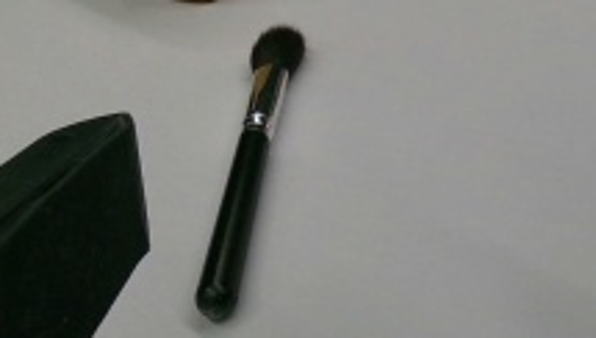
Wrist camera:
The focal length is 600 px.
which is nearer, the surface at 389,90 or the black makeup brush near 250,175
The black makeup brush near 250,175
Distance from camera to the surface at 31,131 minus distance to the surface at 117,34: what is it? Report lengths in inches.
-2.4 inches
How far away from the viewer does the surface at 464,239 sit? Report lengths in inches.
7.5 inches
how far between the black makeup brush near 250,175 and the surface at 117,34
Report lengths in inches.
6.0 inches
